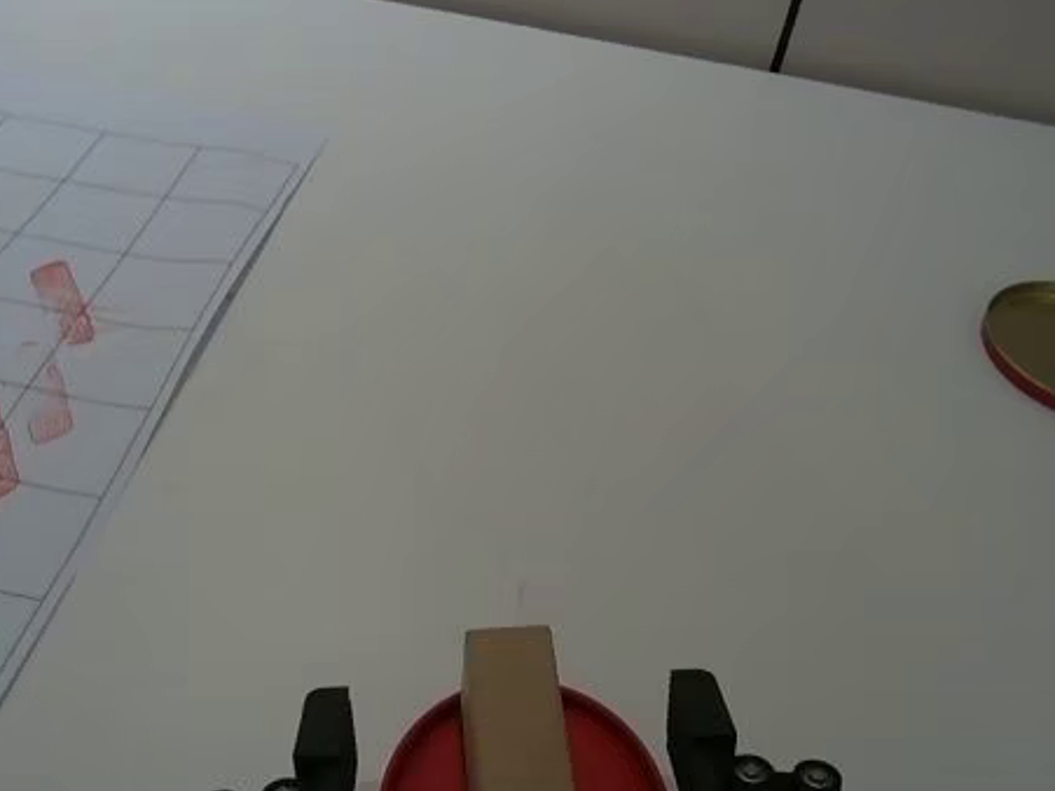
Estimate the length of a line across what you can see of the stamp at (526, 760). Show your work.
True size ~ 1.9 cm
Endpoints: (467, 766), (570, 757)
Size in the image = sqrt((570 - 467)**2 + (766 - 757)**2) = 103 px
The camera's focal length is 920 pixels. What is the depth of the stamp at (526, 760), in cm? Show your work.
Distance = focal length * true size / size in the image = 920 * 1.9 / 103 = 17.0 cm
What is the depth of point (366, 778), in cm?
21.5
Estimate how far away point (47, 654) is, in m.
0.225
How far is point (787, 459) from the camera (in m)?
0.279
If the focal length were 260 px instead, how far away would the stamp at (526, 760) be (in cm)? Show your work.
Distance = focal length * true size / size in the image = 260 * 1.9 / 103 = 4.8 cm
